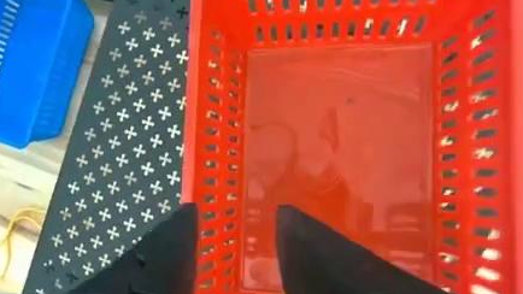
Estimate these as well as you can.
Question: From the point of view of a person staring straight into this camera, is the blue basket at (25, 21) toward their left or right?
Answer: Right.

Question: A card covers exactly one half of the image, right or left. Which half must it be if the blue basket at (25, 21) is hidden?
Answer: Left.

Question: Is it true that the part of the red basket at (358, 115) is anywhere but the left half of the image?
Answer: Yes.

